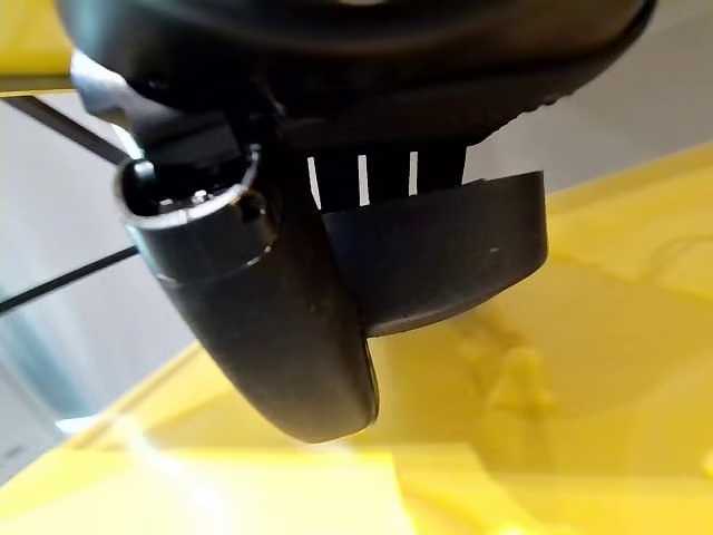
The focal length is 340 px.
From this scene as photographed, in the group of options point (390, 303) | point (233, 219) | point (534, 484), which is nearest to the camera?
point (233, 219)

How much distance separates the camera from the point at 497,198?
8.1 centimetres

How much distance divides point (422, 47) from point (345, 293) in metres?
0.04

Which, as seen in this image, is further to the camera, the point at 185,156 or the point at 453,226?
the point at 453,226

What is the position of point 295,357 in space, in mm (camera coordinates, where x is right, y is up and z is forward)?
(-11, -16, 64)

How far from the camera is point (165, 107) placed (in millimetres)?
48

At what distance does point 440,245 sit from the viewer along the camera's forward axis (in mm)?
78

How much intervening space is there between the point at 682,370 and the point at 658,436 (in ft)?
0.12

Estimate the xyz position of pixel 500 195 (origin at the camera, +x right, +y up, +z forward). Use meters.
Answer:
(0.035, 0.019, 0.081)

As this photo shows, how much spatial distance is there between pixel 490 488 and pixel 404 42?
0.421 feet

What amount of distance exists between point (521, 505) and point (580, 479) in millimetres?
20

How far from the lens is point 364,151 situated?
69 millimetres

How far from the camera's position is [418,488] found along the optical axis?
125mm

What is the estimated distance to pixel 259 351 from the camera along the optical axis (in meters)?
0.06

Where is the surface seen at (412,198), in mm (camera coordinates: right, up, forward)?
(13, 18, 78)

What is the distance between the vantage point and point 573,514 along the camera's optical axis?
9.4cm

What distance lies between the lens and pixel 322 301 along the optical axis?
2.42 inches

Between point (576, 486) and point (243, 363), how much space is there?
10.6 cm

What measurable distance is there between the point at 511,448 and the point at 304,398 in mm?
92

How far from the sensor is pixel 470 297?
80mm

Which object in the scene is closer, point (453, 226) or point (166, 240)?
point (166, 240)

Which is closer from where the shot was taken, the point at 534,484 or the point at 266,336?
the point at 266,336

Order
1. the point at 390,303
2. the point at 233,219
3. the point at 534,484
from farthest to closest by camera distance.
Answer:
the point at 534,484
the point at 390,303
the point at 233,219
